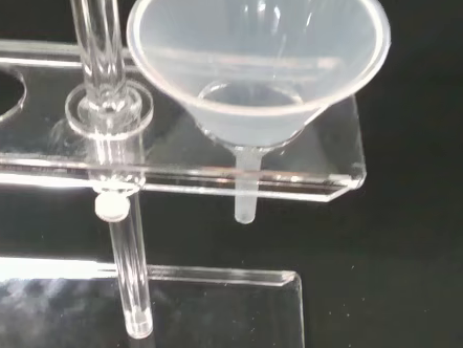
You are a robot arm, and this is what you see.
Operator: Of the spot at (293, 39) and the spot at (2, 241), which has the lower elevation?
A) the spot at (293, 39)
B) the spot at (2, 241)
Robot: B)
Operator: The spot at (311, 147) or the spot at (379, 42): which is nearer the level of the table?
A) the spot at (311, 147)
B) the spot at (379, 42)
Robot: A)
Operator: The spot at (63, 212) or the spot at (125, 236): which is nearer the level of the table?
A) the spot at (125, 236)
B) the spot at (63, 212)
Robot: B)
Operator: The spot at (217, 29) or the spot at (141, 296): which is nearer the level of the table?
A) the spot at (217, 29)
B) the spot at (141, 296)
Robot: B)
